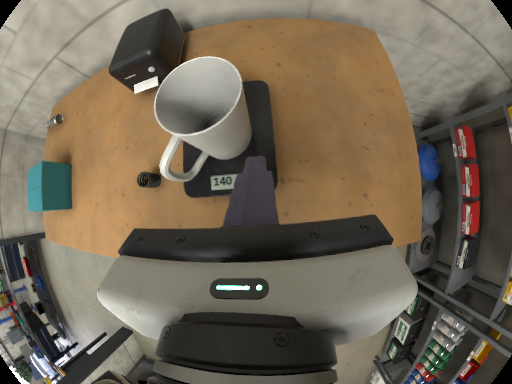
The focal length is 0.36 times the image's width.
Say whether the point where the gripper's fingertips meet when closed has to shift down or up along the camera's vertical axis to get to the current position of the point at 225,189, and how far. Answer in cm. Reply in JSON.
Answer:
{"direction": "down", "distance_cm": 2.5}

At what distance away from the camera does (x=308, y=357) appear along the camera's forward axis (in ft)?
0.098

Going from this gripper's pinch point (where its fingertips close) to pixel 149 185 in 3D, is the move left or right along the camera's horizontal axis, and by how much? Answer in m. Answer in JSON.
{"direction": "left", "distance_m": 0.201}

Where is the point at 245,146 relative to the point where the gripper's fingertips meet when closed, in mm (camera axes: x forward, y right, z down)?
(90, -18, -46)

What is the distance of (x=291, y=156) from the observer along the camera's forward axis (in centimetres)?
32.2

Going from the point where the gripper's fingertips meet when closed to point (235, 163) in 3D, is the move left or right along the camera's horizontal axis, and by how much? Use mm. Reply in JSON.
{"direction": "left", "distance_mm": 36}

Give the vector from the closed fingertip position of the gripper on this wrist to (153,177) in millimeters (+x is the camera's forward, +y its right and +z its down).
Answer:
(104, -196, 2)

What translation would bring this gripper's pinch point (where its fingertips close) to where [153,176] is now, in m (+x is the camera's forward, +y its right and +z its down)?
(0.104, -0.196, 0.000)

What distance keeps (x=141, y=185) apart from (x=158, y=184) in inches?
1.80

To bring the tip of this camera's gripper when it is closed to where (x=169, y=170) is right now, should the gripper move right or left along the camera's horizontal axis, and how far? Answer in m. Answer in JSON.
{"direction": "left", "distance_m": 0.099}

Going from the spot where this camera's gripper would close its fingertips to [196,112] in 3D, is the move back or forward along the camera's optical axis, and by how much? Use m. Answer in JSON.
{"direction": "forward", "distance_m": 0.057}

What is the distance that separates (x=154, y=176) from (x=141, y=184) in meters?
0.031

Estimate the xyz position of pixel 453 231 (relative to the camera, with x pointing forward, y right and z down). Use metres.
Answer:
(0.800, 1.545, 0.309)

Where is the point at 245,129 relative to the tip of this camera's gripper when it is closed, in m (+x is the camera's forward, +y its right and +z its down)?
(0.033, -0.015, -0.056)

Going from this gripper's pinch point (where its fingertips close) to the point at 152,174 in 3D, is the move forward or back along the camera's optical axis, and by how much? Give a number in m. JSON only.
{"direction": "forward", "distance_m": 0.104}

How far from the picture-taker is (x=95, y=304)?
50.20 inches

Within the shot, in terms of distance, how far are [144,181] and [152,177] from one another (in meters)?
0.024

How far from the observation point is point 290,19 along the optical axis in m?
0.323

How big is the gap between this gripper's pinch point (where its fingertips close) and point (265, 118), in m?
0.144

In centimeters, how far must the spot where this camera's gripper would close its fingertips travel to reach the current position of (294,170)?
13.4
